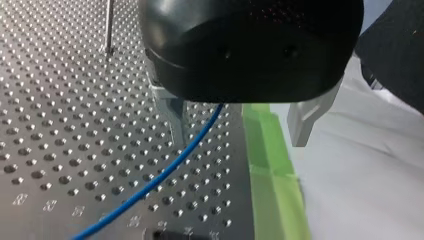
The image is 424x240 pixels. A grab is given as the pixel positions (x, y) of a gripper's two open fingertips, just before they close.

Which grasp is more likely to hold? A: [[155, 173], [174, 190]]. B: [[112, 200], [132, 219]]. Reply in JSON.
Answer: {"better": "A", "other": "off_balance"}

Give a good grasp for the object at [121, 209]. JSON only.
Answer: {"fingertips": [[151, 171], [177, 193]]}

